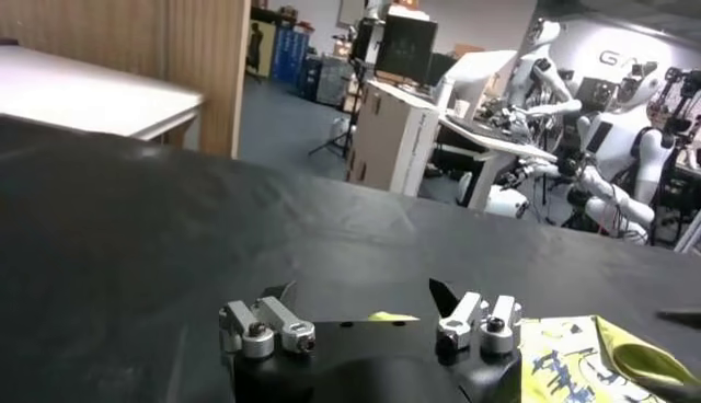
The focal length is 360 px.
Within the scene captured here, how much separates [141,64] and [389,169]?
3.099 feet

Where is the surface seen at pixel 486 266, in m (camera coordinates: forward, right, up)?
(0.467, 0.176, -0.083)

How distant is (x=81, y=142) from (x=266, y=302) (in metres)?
0.49

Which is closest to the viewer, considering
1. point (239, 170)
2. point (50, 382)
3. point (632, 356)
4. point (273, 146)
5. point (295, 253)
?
point (50, 382)

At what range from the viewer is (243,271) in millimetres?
344

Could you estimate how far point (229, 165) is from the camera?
0.57 metres

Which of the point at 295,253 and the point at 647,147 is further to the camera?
the point at 647,147

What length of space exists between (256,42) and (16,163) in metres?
6.85

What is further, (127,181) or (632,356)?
(127,181)

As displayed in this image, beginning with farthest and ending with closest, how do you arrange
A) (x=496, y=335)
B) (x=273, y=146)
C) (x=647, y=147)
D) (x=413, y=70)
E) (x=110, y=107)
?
1. (x=273, y=146)
2. (x=413, y=70)
3. (x=647, y=147)
4. (x=110, y=107)
5. (x=496, y=335)

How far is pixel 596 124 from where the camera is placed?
186.0cm

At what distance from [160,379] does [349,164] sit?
1.73 m

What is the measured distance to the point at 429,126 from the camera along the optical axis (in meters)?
1.22

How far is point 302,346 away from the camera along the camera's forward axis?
0.516ft

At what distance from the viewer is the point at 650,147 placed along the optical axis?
1.58 meters

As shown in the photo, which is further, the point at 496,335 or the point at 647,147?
the point at 647,147

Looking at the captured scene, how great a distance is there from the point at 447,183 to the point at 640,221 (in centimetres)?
198.7

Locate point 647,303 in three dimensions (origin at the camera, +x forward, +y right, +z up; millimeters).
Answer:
(478, 398, -136)

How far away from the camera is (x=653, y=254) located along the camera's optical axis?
65.7 centimetres

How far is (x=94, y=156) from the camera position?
0.49 m

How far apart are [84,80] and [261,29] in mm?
6308

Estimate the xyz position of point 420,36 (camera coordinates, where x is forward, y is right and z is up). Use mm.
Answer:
(2044, 391, 946)

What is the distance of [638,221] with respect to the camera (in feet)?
5.43
